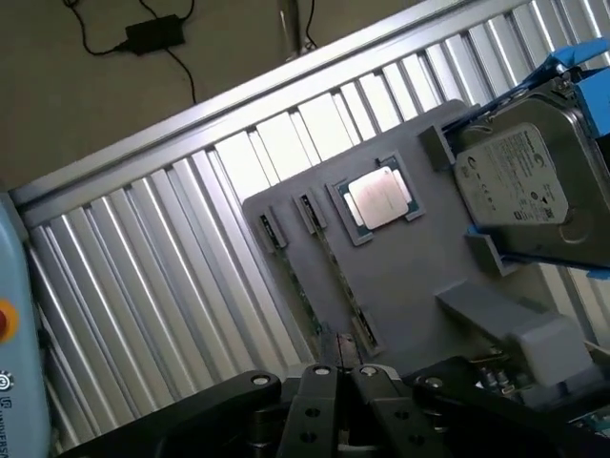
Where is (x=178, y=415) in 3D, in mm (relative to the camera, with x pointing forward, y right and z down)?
(84, -28, 41)

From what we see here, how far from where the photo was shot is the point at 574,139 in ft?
0.566

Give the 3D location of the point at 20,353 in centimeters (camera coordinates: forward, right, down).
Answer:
(29.2, -22.4, 9.5)

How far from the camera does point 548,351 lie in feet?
0.597

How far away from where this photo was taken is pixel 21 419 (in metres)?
0.299

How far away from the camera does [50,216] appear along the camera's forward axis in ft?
1.075

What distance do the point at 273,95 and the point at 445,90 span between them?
0.486ft

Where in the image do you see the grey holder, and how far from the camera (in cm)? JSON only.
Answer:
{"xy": [400, 278], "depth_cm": 31.7}

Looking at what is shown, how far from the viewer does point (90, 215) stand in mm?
332

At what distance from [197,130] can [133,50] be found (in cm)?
102.5

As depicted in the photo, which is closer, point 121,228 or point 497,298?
point 497,298

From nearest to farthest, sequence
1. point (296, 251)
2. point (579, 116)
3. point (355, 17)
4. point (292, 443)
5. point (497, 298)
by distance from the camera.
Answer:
point (292, 443), point (579, 116), point (497, 298), point (296, 251), point (355, 17)

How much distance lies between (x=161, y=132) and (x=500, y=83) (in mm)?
295

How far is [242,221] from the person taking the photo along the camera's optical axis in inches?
12.93

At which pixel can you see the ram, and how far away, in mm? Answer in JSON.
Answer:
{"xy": [349, 304], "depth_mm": 319}

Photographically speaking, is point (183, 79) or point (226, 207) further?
point (183, 79)

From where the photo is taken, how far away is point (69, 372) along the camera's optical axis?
0.334 m

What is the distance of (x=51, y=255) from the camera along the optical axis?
0.330m

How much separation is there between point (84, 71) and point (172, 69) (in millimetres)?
283
